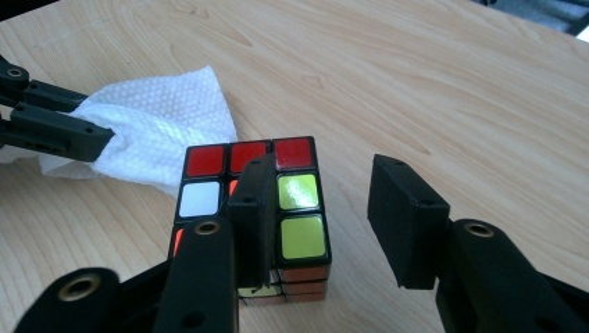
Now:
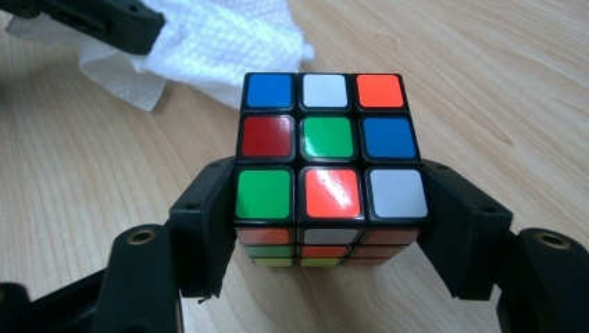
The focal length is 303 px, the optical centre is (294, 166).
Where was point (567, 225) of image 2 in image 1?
[483, 214]
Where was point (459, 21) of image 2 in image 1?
[370, 55]
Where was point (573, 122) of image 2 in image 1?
[473, 127]
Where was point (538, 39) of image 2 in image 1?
[435, 62]
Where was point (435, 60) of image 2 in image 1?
[356, 91]
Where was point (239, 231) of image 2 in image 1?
on the gripper
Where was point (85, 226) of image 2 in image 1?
hidden
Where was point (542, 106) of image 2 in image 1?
[448, 117]
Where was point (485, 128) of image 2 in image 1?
[406, 143]
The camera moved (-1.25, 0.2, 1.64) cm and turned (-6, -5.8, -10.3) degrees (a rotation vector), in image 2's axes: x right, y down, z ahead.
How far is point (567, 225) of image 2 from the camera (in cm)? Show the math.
In image 1: (483, 214)
Lens distortion: small
Corrected for the turn = (483, 214) rotated by (6, 5.8, 10.3) degrees = (515, 222)
Disparity in x = 515 - 567 = -52 px
Pixels from centre = 515 - 294 = 221 px
Depth = (focal length · move right - pixels from centre · move ahead) / disparity = (303 · (-1.25) - 221 · 1.64) / (-52) = (-378.75 - 362.44) / (-52) = -741.19 / (-52) = 14.3 cm
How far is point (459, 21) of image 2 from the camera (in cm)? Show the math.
In image 1: (370, 55)
Lens distortion: small
Corrected for the turn = (370, 55) rotated by (6, 5.8, 10.3) degrees = (431, 33)
Disparity in x = 431 - 459 = -28 px
Pixels from centre = 431 - 294 = 137 px
Depth = (focal length · move right - pixels from centre · move ahead) / disparity = (303 · (-1.25) - 137 · 1.64) / (-28) = (-378.75 - 224.68) / (-28) = -603.43 / (-28) = 21.6 cm
